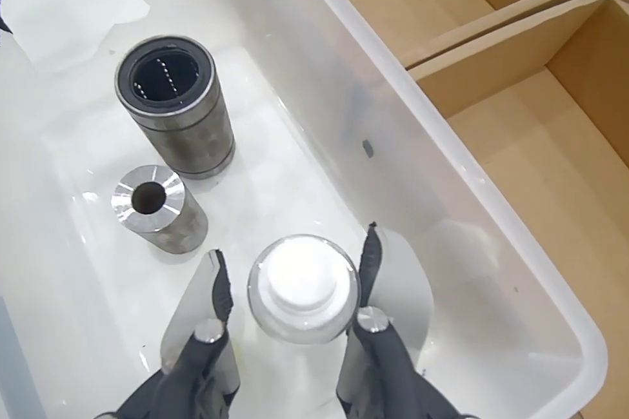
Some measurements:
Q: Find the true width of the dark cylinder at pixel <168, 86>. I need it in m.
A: approx. 0.048 metres
